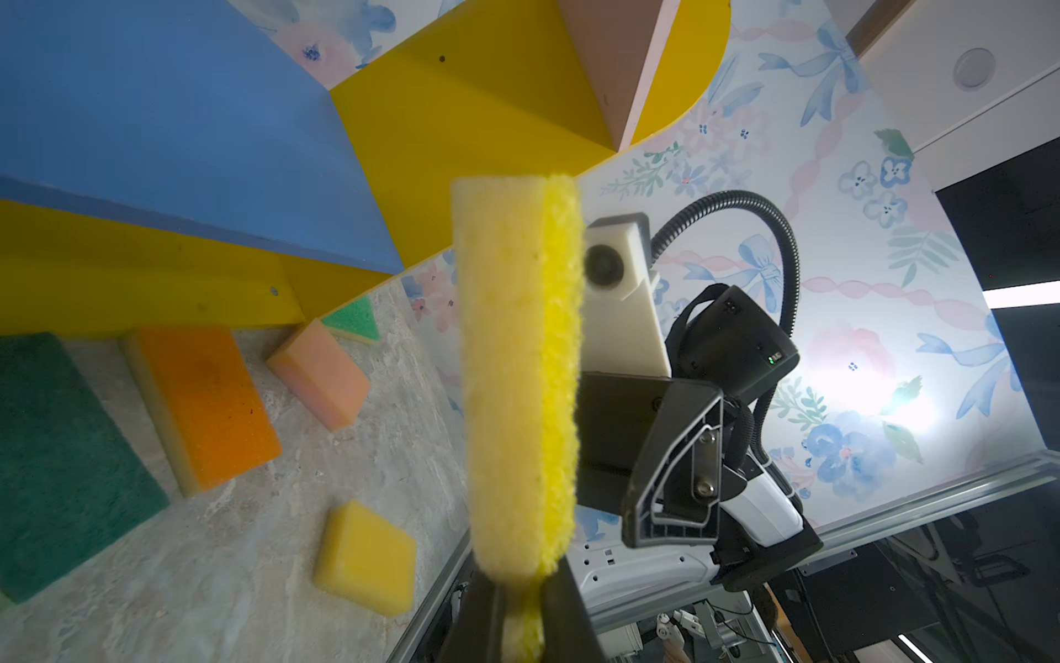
Since the yellow sponge at column 366, row 562 won't move, the orange sponge at column 185, row 362 must go to the right in the image to meet it.
compared to the yellow sponge at column 366, row 562, the green sponge at column 101, row 484 is more to the left in this shot.
toward the green sponge at column 101, row 484, the camera-relative depth direction for the yellow sponge at column 366, row 562: closer
Vertical direction in the photo, the yellow sponge at column 366, row 562 to the orange sponge at column 185, row 362: up.
The vertical direction in the picture that takes the green sponge at column 101, row 484 to the orange sponge at column 185, row 362 is up.
